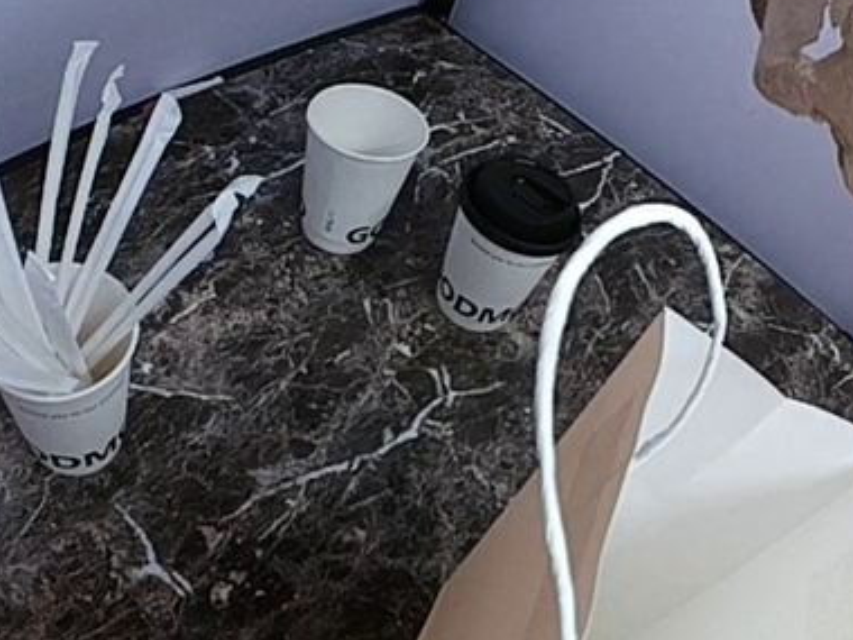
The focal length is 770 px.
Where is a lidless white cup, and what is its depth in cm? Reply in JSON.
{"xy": [72, 430], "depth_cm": 36.4}
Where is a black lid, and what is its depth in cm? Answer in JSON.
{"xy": [517, 200], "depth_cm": 50.7}
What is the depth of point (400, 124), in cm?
54.2
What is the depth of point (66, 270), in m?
0.370
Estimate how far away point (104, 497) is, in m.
0.416
